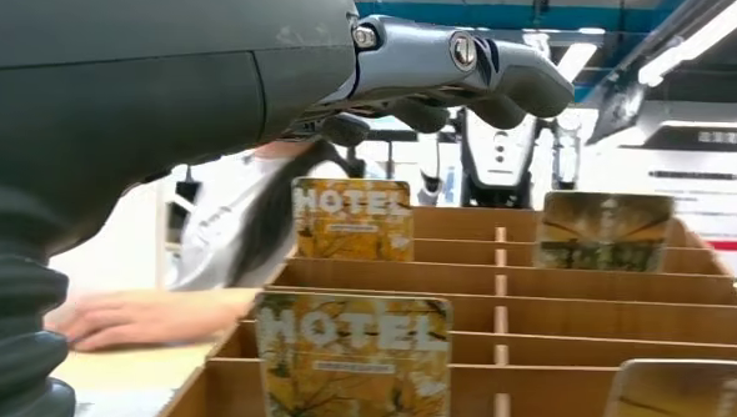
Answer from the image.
Range to the spot at (x=585, y=309) (millimeters)? No need to be exact.

204 millimeters.

Range to the spot at (x=401, y=338) (millimeters)? No need to be exact.

150 millimeters.

Range to the spot at (x=406, y=380) (millimeters)? No need to be exact.

154 millimeters.

Range to the spot at (x=371, y=215) (millimeters)? No need to be exact.

248 millimeters.

